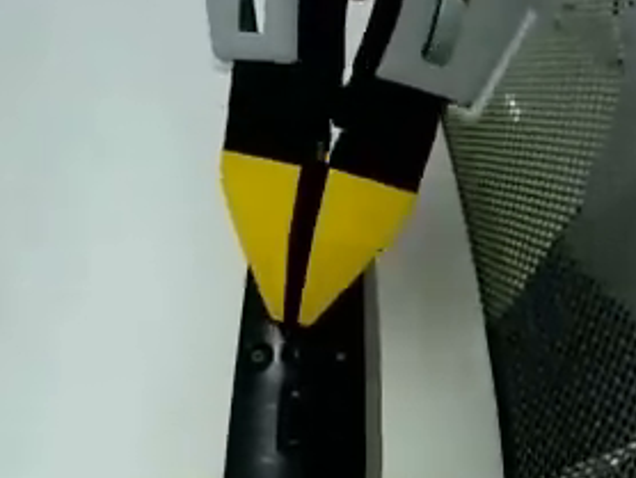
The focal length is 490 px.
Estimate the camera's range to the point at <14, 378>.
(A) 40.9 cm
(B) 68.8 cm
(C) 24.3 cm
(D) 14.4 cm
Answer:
(D)
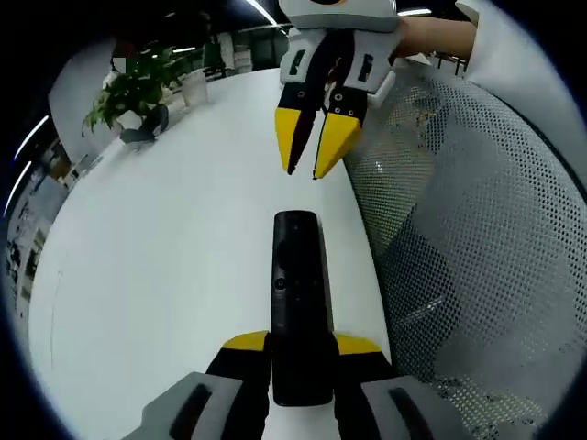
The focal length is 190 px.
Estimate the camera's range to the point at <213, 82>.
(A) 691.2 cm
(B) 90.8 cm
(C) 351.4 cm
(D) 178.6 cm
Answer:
(B)
